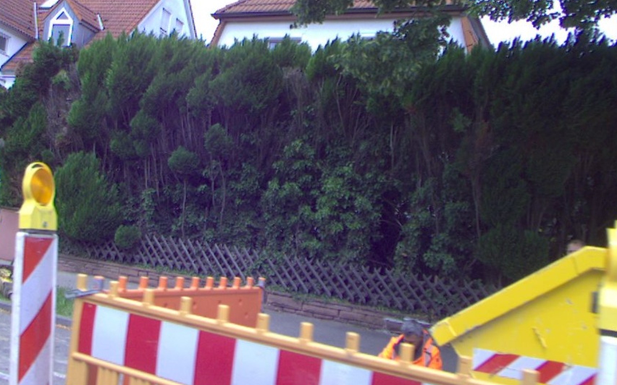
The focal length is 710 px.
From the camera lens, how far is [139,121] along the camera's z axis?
1288 centimetres

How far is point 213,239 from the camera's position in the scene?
42.1 feet

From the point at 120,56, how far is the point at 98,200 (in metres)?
2.65

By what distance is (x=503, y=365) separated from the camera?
465cm

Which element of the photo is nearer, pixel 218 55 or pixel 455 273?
pixel 455 273

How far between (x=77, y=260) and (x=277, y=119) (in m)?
4.81

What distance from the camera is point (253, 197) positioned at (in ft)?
42.5

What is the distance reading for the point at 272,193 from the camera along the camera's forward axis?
1222 cm

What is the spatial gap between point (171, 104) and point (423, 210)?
190 inches

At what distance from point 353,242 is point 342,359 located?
11.0ft

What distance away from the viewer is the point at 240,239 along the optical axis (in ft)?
42.3

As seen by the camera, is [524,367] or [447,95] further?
[447,95]

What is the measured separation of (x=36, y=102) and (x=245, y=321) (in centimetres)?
1047

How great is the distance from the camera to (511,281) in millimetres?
11491

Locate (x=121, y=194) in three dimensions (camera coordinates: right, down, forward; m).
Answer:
(-3.72, 0.03, 13.83)

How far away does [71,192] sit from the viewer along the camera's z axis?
44.0ft

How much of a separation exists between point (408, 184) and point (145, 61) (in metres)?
5.12

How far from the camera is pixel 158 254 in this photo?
525 inches

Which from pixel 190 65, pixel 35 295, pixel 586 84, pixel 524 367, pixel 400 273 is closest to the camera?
pixel 35 295

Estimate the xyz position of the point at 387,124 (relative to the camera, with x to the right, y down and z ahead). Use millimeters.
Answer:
(1210, -1040, 11836)

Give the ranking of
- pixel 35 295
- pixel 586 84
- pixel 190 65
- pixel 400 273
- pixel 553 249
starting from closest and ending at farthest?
1. pixel 35 295
2. pixel 586 84
3. pixel 553 249
4. pixel 400 273
5. pixel 190 65

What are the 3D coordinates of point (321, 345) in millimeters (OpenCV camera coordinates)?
(151, 2003, 9826)

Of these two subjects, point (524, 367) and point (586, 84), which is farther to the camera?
point (586, 84)
